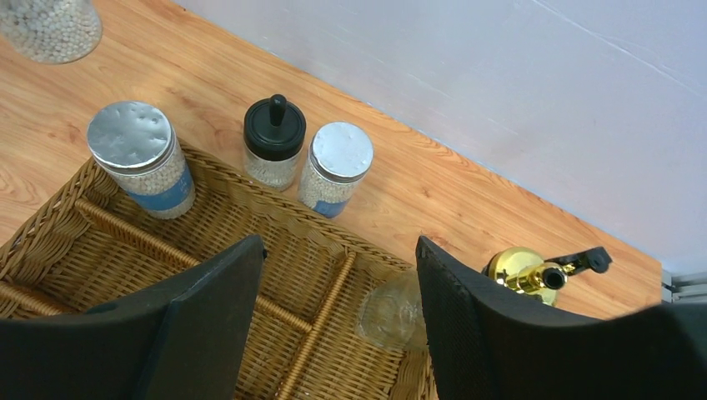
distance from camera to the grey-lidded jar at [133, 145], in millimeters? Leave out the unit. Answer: 263
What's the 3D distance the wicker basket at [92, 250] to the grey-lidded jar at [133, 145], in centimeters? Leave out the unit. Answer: 17.4
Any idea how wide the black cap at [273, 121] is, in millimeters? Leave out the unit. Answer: 60
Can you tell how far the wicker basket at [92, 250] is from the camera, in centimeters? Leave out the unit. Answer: 36.6
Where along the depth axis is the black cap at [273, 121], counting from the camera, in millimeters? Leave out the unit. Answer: 347
